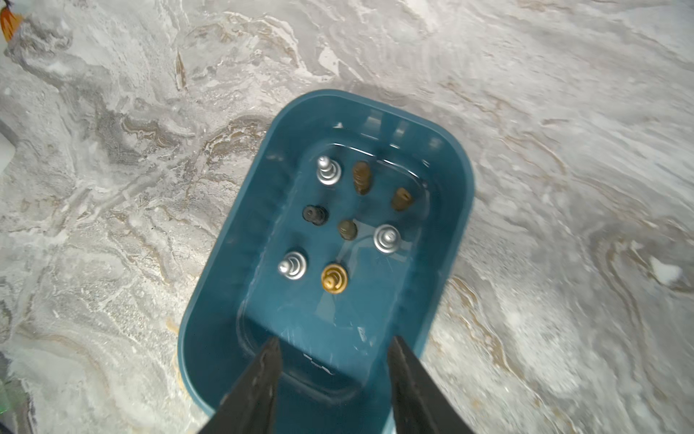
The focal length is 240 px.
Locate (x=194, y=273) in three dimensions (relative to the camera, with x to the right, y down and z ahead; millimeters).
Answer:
(-149, 60, 254)

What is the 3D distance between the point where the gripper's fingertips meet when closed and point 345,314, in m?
0.140

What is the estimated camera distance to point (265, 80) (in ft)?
0.928

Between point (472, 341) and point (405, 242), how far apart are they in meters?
0.099

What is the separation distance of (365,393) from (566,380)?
0.168 m

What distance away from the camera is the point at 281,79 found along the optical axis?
0.921 feet

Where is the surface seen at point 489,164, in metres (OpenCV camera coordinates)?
(0.152, -0.044, 0.239)

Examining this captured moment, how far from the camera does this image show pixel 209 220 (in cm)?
26.2

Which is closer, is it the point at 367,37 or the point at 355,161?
the point at 355,161

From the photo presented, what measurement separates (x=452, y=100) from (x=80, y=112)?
44.6 centimetres

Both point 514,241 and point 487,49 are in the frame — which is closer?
point 514,241

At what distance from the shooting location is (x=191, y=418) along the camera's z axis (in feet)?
0.757

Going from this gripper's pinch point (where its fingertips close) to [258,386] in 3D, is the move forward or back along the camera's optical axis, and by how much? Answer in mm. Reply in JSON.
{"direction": "back", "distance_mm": 27}

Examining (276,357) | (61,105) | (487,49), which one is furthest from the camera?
(61,105)

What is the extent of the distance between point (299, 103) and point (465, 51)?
0.197 m

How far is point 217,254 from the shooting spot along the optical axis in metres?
0.191

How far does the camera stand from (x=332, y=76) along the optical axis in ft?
0.900

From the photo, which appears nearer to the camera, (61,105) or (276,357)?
(276,357)

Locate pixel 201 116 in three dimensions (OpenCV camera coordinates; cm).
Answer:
(-15.8, -10.4, 28.4)

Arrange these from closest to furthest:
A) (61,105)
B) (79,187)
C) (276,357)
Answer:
1. (276,357)
2. (79,187)
3. (61,105)

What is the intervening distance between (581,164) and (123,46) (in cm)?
54.1

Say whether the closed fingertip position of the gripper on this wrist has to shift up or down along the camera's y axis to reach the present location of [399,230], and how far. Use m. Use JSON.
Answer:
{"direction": "up", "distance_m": 0.034}

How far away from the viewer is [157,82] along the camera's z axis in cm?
29.8

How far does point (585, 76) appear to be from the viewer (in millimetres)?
244

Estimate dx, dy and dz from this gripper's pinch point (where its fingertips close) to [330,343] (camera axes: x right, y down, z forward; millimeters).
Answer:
(-6, 63, 132)

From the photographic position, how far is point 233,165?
27.0 cm

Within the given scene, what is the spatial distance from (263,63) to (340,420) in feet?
1.139
